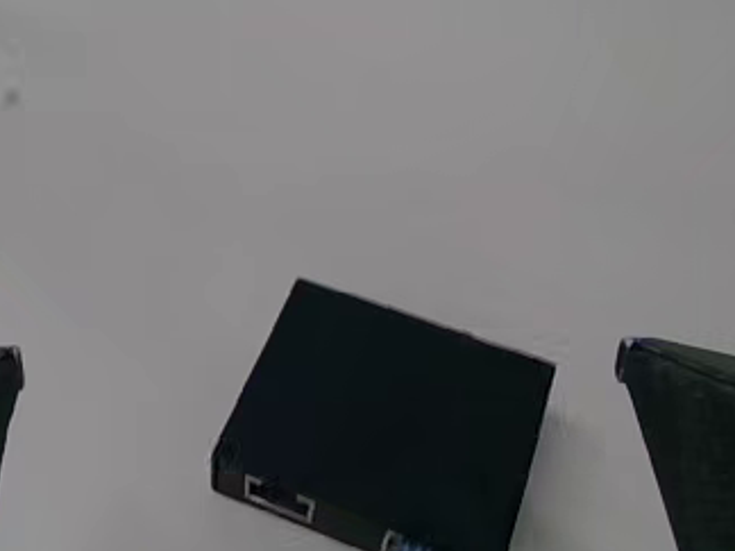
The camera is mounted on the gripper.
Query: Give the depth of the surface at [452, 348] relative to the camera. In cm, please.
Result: 17.8
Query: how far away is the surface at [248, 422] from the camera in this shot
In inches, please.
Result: 6.5
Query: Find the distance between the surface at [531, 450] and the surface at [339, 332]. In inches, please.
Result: 1.7
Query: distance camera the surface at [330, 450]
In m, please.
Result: 0.163
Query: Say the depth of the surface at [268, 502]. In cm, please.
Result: 16.8
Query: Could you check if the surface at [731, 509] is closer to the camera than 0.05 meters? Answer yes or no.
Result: No.
